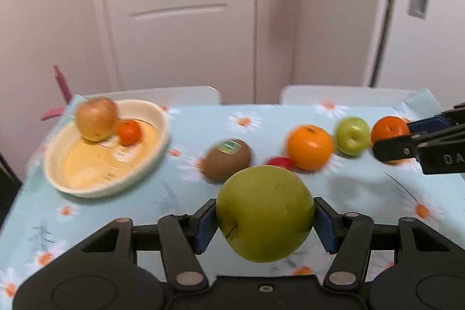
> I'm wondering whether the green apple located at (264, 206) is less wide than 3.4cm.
no
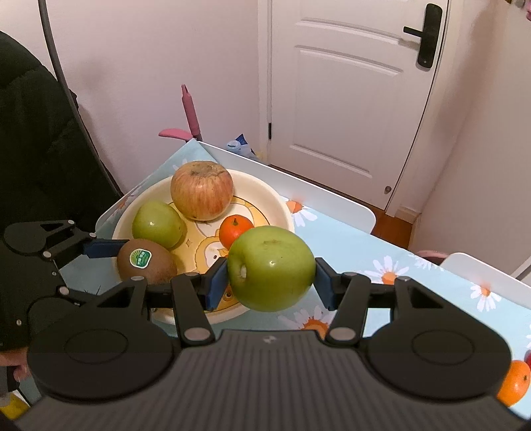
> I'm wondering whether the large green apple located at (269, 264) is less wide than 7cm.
yes
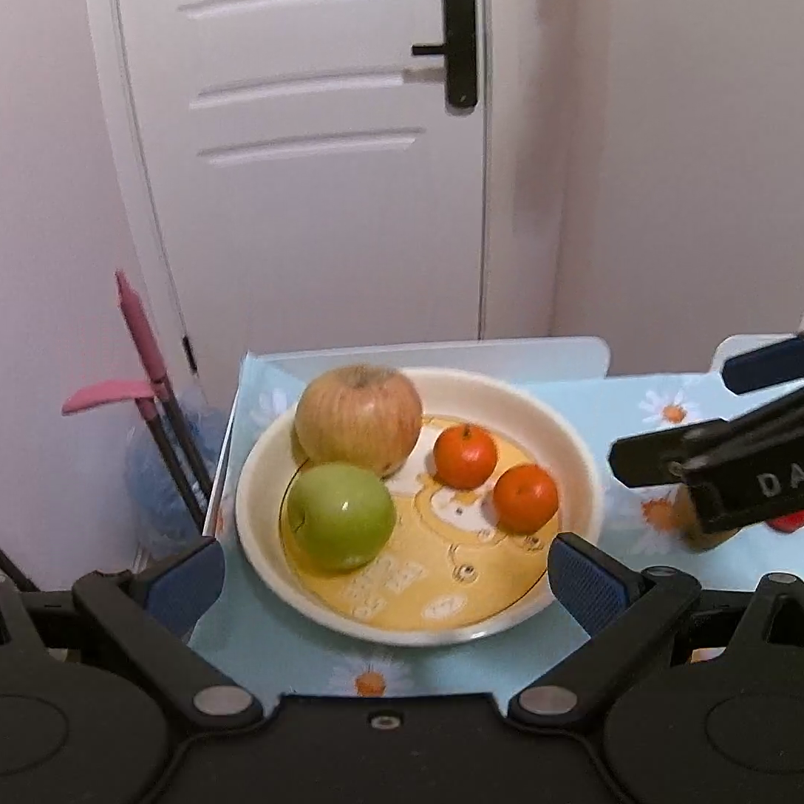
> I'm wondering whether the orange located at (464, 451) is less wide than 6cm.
yes
